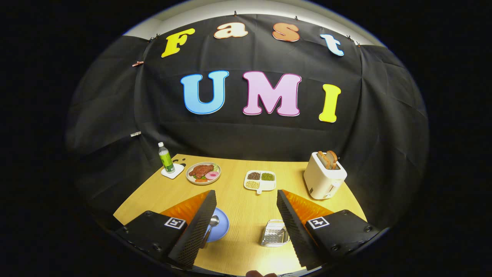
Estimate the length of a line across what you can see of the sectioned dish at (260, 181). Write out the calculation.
Real span ≈ 16.1 cm
Edge pixels: (243, 182), (276, 182)
Span in pixels = 276 - 243 = 33 px
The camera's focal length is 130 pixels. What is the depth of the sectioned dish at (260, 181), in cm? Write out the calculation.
Distance = focal length * real span / span in pixels = 130 * 16.1 / 33 = 63.4 cm
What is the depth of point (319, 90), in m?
0.660
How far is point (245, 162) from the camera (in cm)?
81.7
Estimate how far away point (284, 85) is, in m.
0.660
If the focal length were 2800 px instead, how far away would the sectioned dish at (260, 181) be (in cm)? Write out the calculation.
Distance = focal length * real span / span in pixels = 2800 * 16.1 / 33 = 1366.1 cm
